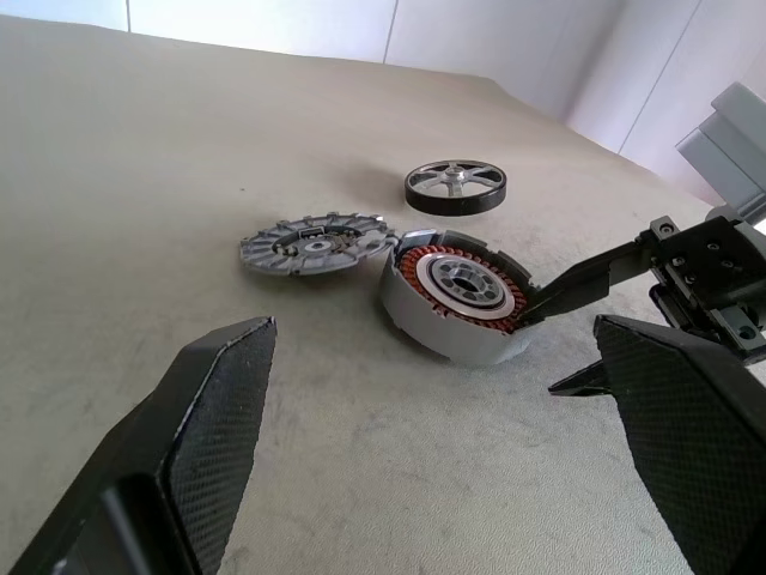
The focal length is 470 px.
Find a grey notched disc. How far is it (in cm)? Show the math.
Location: (315, 244)
Edge pixels: (241, 258), (393, 230)
Span in pixels = sqrt((393 - 241)**2 + (258 - 230)**2) = 155 px
Real span ~ 9.3 cm
Depth = focal length * real span / span in pixels = 470 * 9.3 / 155 = 28.2 cm
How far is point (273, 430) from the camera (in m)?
0.188
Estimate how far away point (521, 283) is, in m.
0.275
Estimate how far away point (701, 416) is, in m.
0.068
